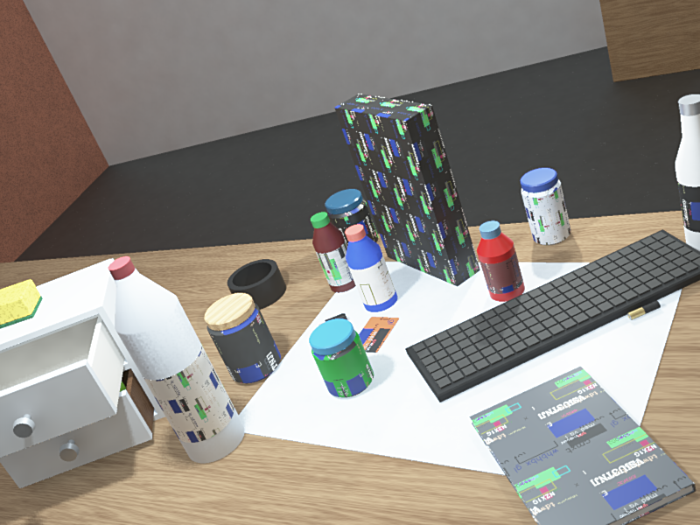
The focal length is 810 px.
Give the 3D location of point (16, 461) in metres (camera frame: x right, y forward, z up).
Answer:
(-0.488, 1.182, -0.291)

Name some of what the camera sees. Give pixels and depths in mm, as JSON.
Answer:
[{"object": "jar", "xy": [545, 206], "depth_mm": 1272}, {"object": "book", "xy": [578, 454], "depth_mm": 910}, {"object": "bottle", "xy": [332, 253], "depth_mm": 1359}]

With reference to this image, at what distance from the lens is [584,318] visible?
1102 mm

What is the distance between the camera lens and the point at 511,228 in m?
1.399

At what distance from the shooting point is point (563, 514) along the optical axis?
84.9cm

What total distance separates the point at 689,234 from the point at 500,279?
0.903 ft

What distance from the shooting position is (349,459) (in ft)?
3.426

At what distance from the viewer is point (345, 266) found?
1377 mm

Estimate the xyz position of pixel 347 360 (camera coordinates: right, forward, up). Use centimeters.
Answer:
(-0.3, 111.4, -13.4)

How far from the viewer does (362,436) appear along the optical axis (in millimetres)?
1071

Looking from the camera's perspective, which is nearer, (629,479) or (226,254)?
(629,479)

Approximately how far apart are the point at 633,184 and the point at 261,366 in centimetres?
183.4

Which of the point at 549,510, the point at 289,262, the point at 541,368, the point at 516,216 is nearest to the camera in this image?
the point at 549,510

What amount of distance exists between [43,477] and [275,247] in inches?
25.08

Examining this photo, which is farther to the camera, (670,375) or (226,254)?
(226,254)

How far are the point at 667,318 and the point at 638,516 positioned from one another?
32.9 cm

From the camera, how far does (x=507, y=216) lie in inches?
108.51

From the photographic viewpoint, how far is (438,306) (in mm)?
1268
